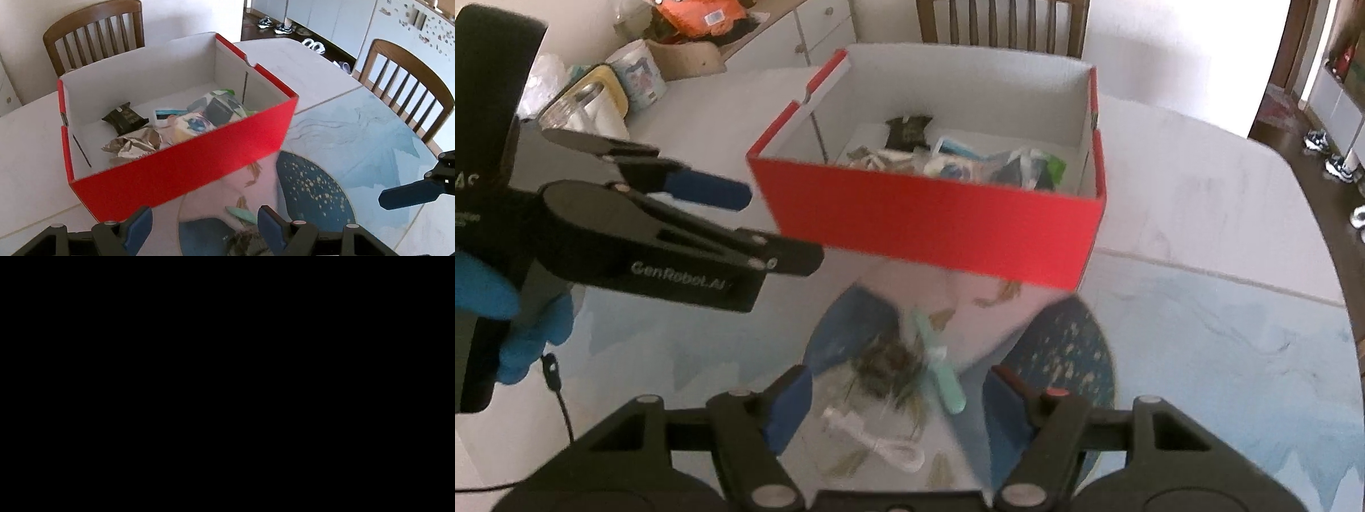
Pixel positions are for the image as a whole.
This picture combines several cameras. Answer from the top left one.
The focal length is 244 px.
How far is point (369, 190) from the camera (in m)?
0.321
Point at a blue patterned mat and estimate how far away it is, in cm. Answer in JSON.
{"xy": [354, 143], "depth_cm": 38.3}
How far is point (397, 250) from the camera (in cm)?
25.2
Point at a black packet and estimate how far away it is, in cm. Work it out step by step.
Pixel: (125, 119)
Edge pixels: (115, 130), (134, 111)
Size in pixels = sqrt((134 - 115)**2 + (130 - 111)**2) = 27 px
Actual size ~ 4.2 cm
Depth = focal length * actual size / size in pixels = 244 * 4.2 / 27 = 38.0 cm
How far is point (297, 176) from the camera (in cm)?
33.9
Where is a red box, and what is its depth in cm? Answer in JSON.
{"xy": [182, 163], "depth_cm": 25.9}
